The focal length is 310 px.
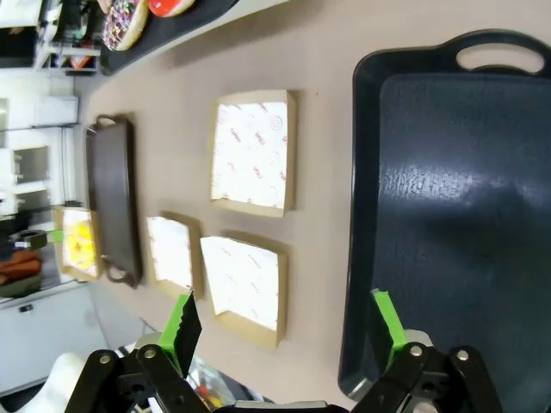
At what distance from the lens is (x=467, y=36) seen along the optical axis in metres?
0.195

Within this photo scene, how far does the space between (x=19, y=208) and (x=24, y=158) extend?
59.6cm

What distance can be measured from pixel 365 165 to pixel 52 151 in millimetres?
4054

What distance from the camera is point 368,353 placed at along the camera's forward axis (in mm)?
334

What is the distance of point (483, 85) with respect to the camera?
221mm

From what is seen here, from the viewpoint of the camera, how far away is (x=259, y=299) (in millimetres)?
409

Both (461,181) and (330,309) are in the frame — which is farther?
(330,309)

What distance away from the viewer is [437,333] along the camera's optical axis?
0.918 feet

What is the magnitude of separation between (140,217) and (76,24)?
250.4 centimetres

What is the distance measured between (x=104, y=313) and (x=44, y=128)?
2454mm

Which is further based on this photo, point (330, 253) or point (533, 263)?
point (330, 253)

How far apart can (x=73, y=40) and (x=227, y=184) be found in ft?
8.807

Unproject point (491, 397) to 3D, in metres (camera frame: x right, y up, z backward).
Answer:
(0.060, -0.051, -0.061)

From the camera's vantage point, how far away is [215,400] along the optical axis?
0.815m

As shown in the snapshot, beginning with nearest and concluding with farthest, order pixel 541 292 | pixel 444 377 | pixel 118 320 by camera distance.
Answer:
1. pixel 444 377
2. pixel 541 292
3. pixel 118 320

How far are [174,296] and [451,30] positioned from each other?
1.944ft

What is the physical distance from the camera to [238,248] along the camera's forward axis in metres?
0.408

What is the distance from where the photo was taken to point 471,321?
25.7cm

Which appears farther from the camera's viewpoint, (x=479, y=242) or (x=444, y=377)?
(x=479, y=242)

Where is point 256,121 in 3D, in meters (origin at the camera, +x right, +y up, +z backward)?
(-0.026, 0.117, -0.386)

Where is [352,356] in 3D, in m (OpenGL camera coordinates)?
(0.090, -0.169, -0.334)

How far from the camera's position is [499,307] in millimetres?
237

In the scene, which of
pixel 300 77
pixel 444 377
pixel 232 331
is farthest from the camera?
pixel 232 331
